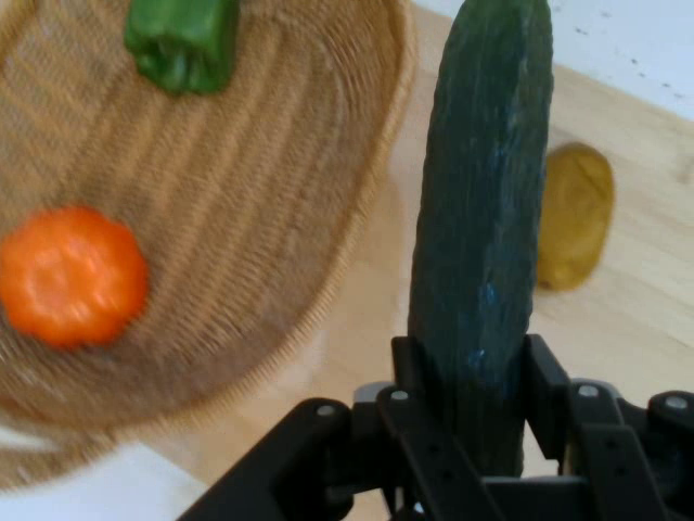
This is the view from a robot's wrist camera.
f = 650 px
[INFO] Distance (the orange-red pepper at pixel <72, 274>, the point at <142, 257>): 0.047 metres.
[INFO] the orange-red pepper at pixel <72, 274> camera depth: 0.371 metres.
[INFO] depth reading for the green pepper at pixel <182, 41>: 0.402 metres.
